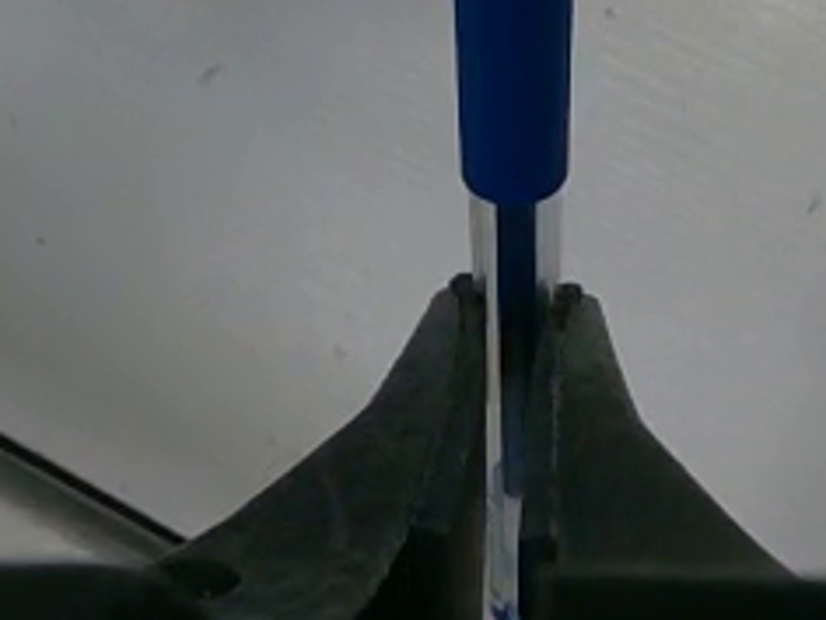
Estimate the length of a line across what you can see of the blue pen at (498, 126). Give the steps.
Actual size ≈ 1.0 cm
Edges: (460, 126), (568, 126)
Size in pixels = 568 - 460 = 108 px
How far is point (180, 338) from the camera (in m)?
0.334
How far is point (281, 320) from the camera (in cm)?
32.5
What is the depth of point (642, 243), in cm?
29.7
